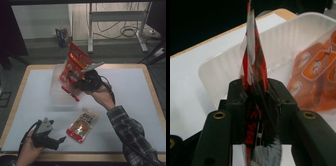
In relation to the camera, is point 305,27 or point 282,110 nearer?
point 282,110

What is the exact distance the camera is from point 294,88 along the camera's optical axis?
241 mm

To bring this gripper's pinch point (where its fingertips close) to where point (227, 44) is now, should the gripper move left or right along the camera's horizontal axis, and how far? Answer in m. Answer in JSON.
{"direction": "left", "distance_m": 0.069}

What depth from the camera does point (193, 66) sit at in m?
0.353

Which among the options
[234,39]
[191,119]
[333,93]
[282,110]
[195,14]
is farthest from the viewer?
[195,14]

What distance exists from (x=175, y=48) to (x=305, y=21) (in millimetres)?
939

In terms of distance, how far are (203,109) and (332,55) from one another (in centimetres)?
22.7

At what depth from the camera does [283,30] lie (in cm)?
27.5

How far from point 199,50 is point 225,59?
18.8cm

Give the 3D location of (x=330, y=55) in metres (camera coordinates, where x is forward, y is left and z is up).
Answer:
(0.213, -0.106, 0.037)

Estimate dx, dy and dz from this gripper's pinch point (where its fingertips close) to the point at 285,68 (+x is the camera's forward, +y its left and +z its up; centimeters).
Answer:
(20.9, -6.6, 3.8)

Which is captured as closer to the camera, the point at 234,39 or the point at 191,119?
the point at 191,119

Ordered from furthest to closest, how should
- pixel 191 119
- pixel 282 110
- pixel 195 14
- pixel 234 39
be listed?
pixel 195 14 > pixel 234 39 > pixel 191 119 > pixel 282 110

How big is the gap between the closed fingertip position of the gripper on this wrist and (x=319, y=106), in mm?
120

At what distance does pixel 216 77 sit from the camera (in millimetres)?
244

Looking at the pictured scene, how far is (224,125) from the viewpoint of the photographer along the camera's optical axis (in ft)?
0.208

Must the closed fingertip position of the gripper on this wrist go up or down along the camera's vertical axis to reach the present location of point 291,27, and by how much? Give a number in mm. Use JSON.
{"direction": "up", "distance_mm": 110}

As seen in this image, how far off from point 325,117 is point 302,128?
211 mm

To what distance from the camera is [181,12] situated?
2.905 feet

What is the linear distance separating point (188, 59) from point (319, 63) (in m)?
0.298

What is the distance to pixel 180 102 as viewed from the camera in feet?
0.949

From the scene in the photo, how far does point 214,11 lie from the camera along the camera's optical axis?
1049 mm

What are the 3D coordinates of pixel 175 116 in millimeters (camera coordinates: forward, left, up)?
(271, 146, -63)

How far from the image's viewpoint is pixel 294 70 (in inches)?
10.96

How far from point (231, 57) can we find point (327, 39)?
6.02 inches

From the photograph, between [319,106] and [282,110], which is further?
[319,106]

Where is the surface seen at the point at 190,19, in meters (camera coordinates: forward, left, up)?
(0.952, 0.411, 0.415)
